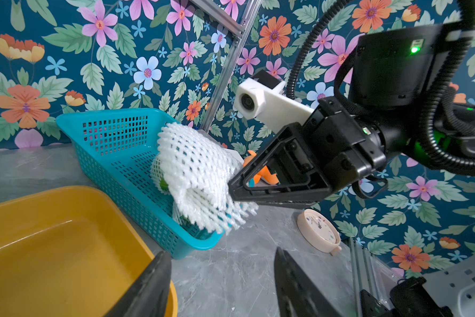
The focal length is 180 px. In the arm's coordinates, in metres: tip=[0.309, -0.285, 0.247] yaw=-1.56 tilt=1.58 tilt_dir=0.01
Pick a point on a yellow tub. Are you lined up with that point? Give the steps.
Yellow tub: pixel (48, 246)
Going straight down, the gripper lands: below the picture
Gap right in the picture ≈ -0.182 m
Gap up in the picture ≈ 0.114 m
Picture right, in the arm's axes = (cos(yaw), sin(yaw)) = (cos(-1.56), sin(-1.56)) = (0.011, -1.000)
Picture up, in the arm's axes = (-sin(yaw), cos(yaw)) = (1.000, 0.011)
Move = gap right * picture right + gap up * picture up = -0.182 * (0.011, -1.000) + 0.114 * (1.000, 0.011) = (0.112, 0.183) m
Goal = tip + move = (0.309, -0.285) + (0.112, 0.183) = (0.421, -0.102) m
Length of the move = sqrt(0.112^2 + 0.183^2) = 0.215 m
Lined up (within 0.02 m)? 0.215 >= 0.02, so no
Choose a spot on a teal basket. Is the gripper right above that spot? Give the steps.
Teal basket: pixel (111, 141)
Going straight down, the gripper lands: below the picture
Gap right in the picture ≈ -0.221 m
Gap up in the picture ≈ 0.331 m
Picture right, in the arm's axes = (cos(yaw), sin(yaw)) = (cos(-1.56), sin(-1.56)) = (0.011, -1.000)
Picture up, in the arm's axes = (-sin(yaw), cos(yaw)) = (1.000, 0.011)
Move = gap right * picture right + gap up * picture up = -0.221 * (0.011, -1.000) + 0.331 * (1.000, 0.011) = (0.329, 0.225) m
Goal = tip + move = (0.309, -0.285) + (0.329, 0.225) = (0.638, -0.060) m
Length of the move = sqrt(0.329^2 + 0.225^2) = 0.399 m
Lined up (within 0.02 m)? 0.399 >= 0.02, so no
